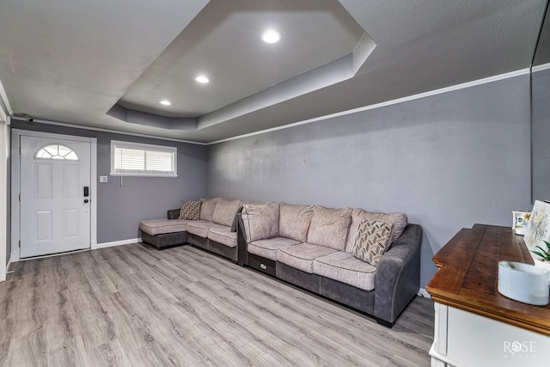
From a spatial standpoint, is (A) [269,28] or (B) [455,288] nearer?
(B) [455,288]

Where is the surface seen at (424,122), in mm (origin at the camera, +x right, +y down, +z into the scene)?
(1747, -711, 2758)

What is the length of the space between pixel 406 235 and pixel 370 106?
1731mm

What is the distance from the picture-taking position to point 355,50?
2.26 metres

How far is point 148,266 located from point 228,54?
3.30 metres

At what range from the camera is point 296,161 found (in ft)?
13.7

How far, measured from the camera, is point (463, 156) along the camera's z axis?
8.21 feet

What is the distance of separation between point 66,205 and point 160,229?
5.61 feet

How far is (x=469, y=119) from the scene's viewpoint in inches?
97.3

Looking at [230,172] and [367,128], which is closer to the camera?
[367,128]

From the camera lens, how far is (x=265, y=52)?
2352mm

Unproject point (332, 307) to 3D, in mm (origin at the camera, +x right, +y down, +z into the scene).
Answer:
(615, 1332, 2549)

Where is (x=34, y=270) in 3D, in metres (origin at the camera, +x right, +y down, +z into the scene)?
(-3.62, 1.31, 3.56)

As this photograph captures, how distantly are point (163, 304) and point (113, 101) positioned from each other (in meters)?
2.62

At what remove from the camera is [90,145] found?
462 centimetres

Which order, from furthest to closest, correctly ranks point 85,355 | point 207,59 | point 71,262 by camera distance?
point 71,262 > point 207,59 > point 85,355

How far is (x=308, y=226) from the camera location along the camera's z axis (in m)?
3.57

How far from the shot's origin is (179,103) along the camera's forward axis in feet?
12.8

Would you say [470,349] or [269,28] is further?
[269,28]

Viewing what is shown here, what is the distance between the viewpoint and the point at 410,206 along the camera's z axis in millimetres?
2873

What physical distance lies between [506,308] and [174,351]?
2108mm

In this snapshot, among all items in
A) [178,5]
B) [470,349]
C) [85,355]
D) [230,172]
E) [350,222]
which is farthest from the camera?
[230,172]

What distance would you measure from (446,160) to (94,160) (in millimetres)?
5811
